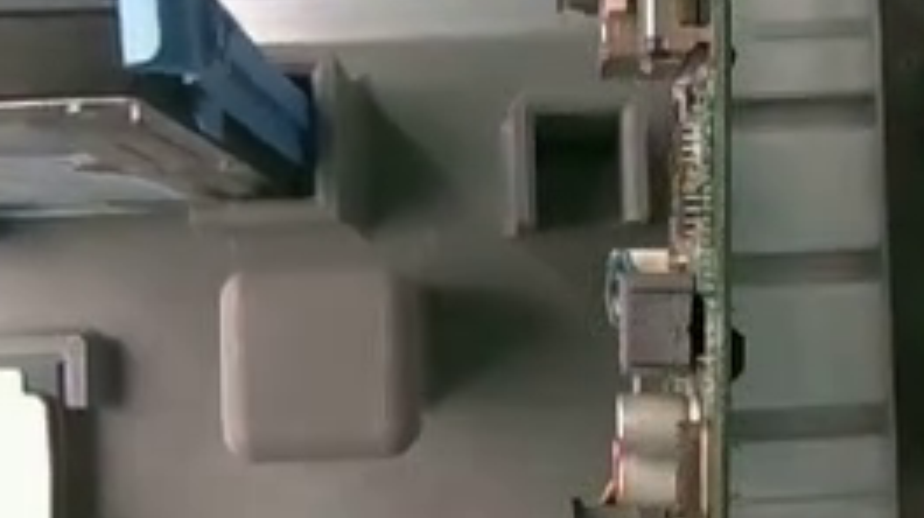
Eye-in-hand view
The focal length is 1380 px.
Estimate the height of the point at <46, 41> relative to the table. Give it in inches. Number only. 6.1
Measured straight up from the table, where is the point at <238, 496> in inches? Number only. 0.0
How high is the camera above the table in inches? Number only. 13.7
